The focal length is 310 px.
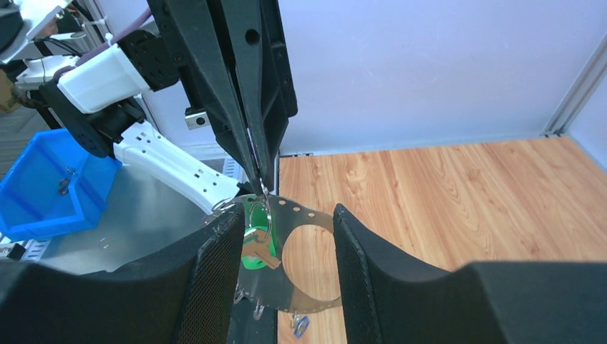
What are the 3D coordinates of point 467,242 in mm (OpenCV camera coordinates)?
(309, 134, 568)

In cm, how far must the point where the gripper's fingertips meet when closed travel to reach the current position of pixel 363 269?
7.4

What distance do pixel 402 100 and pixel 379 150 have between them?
13.9cm

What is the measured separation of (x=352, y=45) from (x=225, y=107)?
545 millimetres

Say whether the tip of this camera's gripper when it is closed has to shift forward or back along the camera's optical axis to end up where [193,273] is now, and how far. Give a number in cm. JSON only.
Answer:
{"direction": "back", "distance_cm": 7.2}

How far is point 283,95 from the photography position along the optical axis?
0.208 m

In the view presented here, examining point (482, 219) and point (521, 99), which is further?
point (521, 99)

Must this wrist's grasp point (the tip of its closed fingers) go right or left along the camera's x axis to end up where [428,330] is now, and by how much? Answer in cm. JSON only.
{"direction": "right", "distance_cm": 2.5}

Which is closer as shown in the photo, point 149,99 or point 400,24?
point 400,24

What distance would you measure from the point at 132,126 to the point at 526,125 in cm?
90.6

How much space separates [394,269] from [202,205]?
44.4 centimetres

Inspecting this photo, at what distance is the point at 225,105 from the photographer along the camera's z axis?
158 mm

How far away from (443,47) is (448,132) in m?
0.240

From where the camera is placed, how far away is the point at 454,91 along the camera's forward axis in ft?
2.354

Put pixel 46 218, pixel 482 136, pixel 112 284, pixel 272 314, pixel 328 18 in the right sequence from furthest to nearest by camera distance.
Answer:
1. pixel 482 136
2. pixel 46 218
3. pixel 328 18
4. pixel 272 314
5. pixel 112 284

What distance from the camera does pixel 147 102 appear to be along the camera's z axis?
0.723m

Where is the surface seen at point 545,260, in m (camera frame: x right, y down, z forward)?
(0.428, 0.158, 0.533)

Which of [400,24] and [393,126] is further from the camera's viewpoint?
[393,126]

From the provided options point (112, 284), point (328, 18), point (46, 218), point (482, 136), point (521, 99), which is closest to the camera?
point (112, 284)

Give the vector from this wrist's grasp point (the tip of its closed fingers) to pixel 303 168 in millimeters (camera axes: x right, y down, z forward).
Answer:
(12, -23, 580)

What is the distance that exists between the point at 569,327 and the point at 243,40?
167mm

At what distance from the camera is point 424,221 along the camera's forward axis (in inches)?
23.84

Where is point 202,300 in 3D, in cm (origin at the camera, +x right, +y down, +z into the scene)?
(-2.7, 3.6, 8.4)

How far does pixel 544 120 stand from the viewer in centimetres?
78.6

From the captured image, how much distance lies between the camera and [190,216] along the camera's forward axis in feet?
2.123

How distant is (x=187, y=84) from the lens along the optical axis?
20.4 cm

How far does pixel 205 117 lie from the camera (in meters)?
0.214
